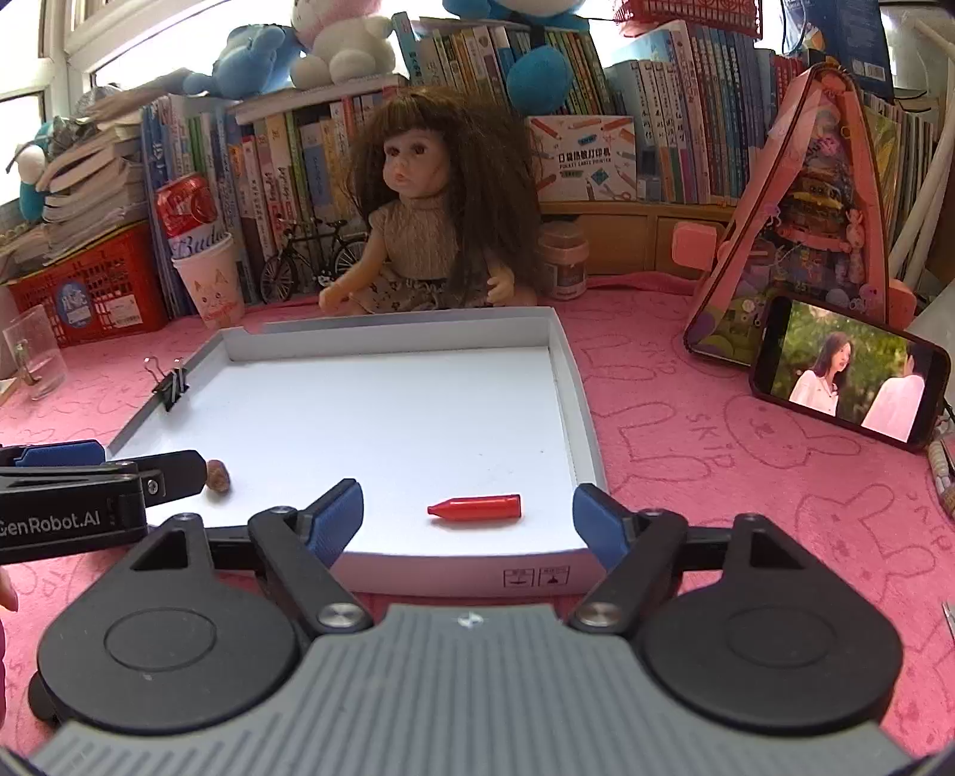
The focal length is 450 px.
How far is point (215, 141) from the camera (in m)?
0.424
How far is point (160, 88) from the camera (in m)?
0.380
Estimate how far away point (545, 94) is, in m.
0.400
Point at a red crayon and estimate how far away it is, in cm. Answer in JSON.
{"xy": [474, 508], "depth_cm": 21.3}
